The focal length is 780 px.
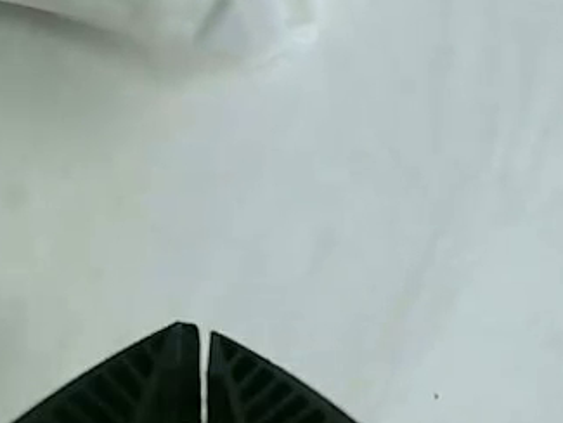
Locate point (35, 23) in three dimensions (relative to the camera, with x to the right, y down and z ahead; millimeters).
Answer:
(-52, -40, 165)

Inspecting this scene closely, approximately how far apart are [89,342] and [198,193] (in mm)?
46

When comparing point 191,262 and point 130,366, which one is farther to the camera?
point 191,262

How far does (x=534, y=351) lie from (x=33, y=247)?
12.5 centimetres

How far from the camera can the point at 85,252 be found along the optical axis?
7.12 inches

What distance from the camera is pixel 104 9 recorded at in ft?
0.546

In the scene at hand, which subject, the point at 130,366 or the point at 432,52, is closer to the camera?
the point at 130,366

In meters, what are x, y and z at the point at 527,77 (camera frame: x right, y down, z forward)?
(0.054, -0.030, 0.182)

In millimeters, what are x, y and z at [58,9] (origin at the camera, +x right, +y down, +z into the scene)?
(-47, -43, 165)

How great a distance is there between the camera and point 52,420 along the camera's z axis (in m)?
0.102

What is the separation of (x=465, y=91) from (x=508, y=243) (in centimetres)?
3.9

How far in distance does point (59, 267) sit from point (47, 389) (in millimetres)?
32

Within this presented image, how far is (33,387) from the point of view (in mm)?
189

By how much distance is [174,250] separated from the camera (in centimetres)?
18.3

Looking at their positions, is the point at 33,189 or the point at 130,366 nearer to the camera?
the point at 130,366

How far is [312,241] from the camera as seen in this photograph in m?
0.187

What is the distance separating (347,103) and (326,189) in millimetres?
20

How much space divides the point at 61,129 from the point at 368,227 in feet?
0.244

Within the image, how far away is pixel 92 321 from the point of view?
18.6 cm

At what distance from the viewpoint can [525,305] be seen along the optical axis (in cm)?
19.8

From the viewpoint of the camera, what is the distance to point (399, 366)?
0.653ft
